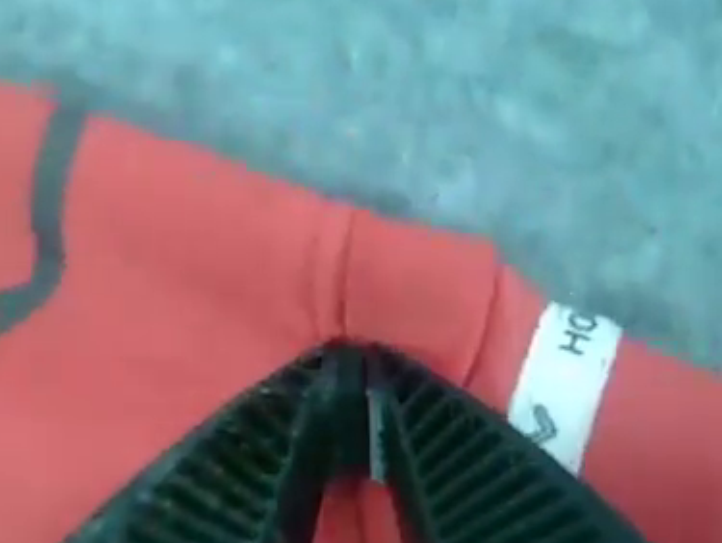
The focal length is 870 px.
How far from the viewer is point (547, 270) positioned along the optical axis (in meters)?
0.124

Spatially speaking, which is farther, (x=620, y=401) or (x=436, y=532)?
(x=620, y=401)

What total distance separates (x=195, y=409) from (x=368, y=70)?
0.052 meters

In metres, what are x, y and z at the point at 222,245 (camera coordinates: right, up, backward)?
(-0.018, 0.003, -0.116)

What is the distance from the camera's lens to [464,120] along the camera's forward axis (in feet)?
0.395

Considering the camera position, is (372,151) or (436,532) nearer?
(436,532)

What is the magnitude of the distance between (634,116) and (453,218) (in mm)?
29

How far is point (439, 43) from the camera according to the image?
0.390ft

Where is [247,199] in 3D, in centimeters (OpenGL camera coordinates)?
(-1.5, 0.9, -11.5)

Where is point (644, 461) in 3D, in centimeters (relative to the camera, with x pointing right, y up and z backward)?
(3.9, -2.6, -11.9)

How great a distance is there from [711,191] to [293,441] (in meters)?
0.068

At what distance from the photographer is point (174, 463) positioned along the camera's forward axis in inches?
4.08

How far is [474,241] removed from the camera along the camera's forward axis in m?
0.120

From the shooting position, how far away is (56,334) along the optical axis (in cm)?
12.0

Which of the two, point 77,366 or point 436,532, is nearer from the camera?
point 436,532

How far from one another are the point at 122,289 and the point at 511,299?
52mm

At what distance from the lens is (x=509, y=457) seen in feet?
0.343

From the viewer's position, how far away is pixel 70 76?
0.121 meters

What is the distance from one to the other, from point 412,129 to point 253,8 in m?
0.027

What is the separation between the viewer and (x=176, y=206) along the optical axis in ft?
0.377

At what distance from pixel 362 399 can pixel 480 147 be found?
0.039m
